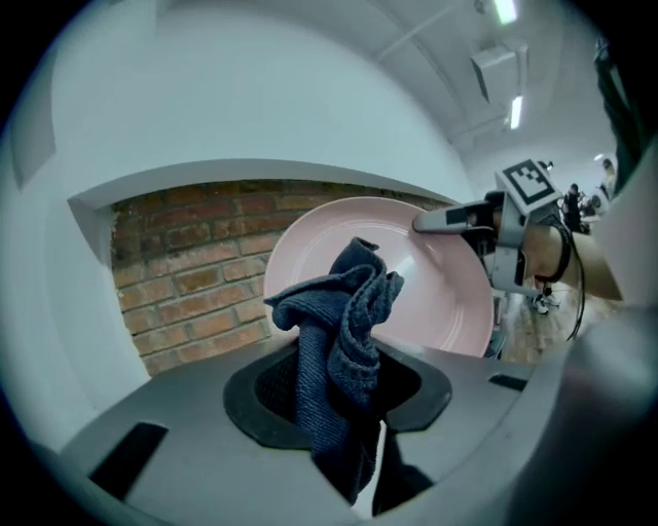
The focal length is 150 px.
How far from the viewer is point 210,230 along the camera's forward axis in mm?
332

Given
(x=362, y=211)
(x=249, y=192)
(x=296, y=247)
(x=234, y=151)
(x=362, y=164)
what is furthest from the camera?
(x=362, y=164)

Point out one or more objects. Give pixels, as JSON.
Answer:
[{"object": "cloth", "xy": [345, 304]}]

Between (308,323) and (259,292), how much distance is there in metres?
0.36

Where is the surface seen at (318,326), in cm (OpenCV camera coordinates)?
(-0.8, 3.6, 8.3)

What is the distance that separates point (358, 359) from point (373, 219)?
190 mm

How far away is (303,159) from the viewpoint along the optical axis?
0.33m

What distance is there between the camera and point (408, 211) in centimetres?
21.2

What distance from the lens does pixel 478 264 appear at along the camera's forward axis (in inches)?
6.58

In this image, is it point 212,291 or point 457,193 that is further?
point 457,193

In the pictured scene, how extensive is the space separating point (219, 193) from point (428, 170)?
3.690 feet

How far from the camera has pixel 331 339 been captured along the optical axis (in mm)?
80

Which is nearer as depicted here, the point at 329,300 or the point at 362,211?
the point at 329,300

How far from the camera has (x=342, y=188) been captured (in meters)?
0.59

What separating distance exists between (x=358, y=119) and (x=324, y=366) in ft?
2.37

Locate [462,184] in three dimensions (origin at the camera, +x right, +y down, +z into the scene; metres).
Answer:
(1.812, -1.098, 1.678)

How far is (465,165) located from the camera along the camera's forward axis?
252.4 centimetres

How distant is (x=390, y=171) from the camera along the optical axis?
54.5cm
